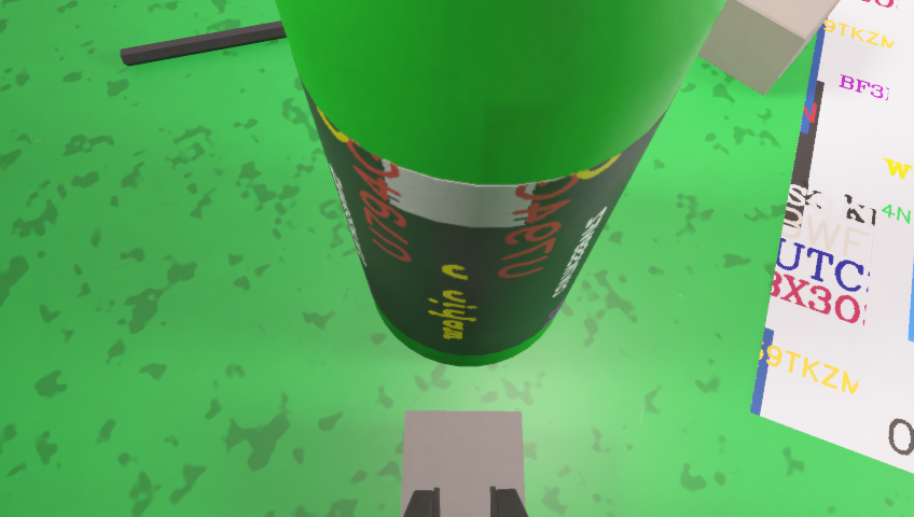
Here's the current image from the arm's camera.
For the fingertips, which is closer: the block at (462, 458) or the cube at (762, 38)? Answer: block
Vertically, in the gripper's view, how far is the hex key from the jaws' center line, in millimetres? Leave out the unit. Positive means up. Answer: 125
How far off is the bottle from whoever took this picture, in millimetres? Leave out the unit. Answer: 79
how far is the bottle off the gripper line vertically in the hand cam
Answer in millimetres. Leave out the unit. Positive means up. Answer: 72
From the wrist camera, does the hex key show up left or right of the gripper? Answer: left
